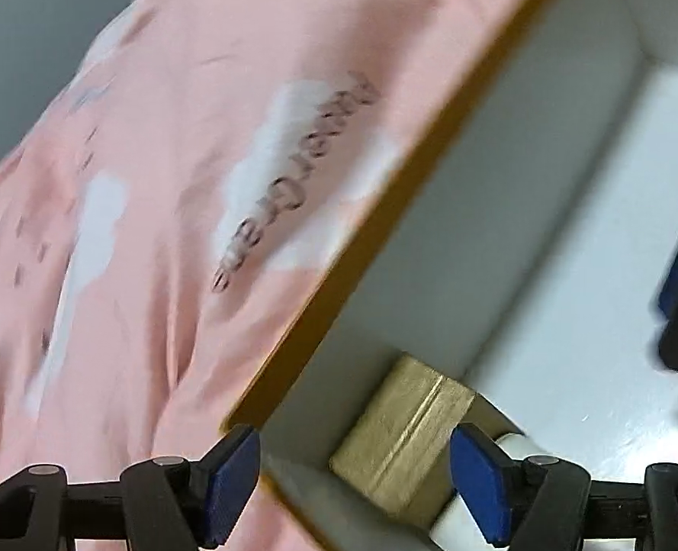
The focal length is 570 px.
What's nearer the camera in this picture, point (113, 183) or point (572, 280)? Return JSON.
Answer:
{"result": "point (572, 280)"}
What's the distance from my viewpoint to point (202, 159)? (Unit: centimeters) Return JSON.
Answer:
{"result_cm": 38.8}
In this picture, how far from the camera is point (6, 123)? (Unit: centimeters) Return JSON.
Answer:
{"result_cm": 151.8}
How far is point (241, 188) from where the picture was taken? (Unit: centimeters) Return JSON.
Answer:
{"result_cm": 36.0}
